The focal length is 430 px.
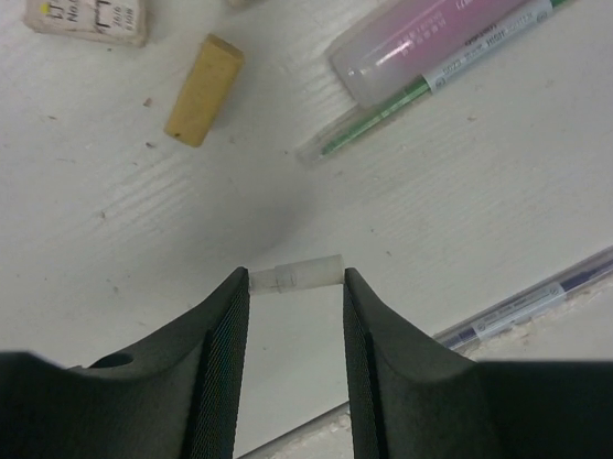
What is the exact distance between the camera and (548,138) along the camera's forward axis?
0.577ft

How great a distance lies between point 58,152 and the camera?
15.6 centimetres

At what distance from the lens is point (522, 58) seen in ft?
0.518

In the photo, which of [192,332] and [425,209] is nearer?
[192,332]

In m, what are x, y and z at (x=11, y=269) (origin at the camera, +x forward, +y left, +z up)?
(0.177, 0.121, -0.016)

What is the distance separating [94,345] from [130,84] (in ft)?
0.405

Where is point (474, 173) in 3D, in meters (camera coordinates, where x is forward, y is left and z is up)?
(0.180, -0.071, 0.024)

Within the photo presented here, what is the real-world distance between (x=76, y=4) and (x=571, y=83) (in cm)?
17.6

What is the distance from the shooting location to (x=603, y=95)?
169 millimetres

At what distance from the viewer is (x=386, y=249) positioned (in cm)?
19.4

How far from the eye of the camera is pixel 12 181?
159 millimetres

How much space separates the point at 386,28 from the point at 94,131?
10.8cm

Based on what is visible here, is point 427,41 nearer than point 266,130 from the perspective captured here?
Yes

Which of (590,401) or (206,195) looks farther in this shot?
(206,195)

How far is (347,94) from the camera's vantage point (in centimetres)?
15.8

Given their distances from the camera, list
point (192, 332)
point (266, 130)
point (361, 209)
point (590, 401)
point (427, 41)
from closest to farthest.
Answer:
point (590, 401), point (192, 332), point (427, 41), point (266, 130), point (361, 209)

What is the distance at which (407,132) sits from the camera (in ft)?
0.549

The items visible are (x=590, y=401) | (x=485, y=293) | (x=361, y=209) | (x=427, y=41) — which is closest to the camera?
(x=590, y=401)

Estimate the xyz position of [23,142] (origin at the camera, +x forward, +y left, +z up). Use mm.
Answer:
(153, 100, 31)

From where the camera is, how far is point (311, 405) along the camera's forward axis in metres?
0.240

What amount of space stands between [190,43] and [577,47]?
143mm

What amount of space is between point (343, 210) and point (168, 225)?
0.072m

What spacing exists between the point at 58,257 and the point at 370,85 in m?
0.141
